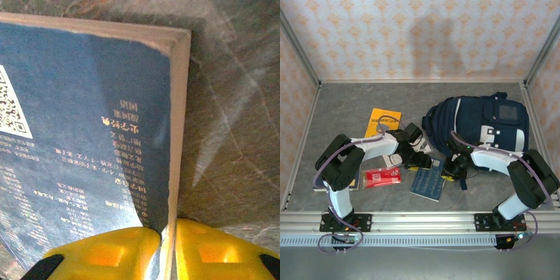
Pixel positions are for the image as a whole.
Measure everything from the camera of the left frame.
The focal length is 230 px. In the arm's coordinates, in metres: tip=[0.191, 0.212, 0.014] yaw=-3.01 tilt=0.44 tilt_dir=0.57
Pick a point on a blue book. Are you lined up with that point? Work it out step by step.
Blue book: pixel (75, 149)
Where the gripper would land: (161, 228)
Gap right in the image ≈ -0.025 m
Gap up in the image ≈ 0.039 m
Image right, in the arm's axes = (cos(yaw), sin(yaw)) = (cos(-3.01), sin(-3.01)) = (-0.991, -0.131)
Image up, in the arm's axes = (-sin(yaw), cos(yaw)) = (0.131, -0.991)
Move = gap right * image right + gap up * image up = -0.025 * (-0.991, -0.131) + 0.039 * (0.131, -0.991) = (0.030, -0.035) m
Target = tip + move = (0.191, 0.212) + (0.030, -0.035) = (0.221, 0.177) m
Length of the move = sqrt(0.030^2 + (-0.035)^2) = 0.046 m
Lined up (within 0.02 m)? 0.046 >= 0.02, so no
